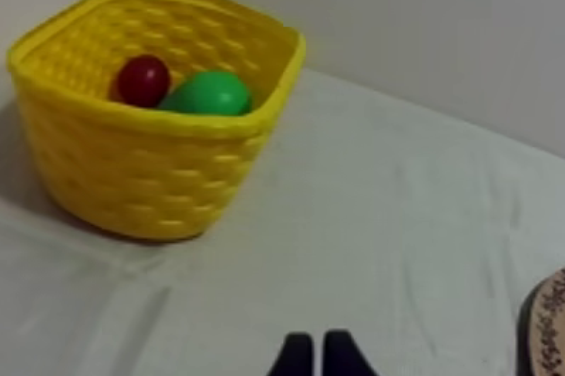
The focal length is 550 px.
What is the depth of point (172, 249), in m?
0.366
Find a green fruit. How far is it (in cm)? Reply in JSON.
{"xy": [211, 94], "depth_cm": 41.2}
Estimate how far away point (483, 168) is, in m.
0.559
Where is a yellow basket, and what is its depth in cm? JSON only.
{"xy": [142, 167], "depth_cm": 30.4}
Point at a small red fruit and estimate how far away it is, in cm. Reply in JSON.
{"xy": [145, 75], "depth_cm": 44.4}
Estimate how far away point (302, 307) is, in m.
0.356
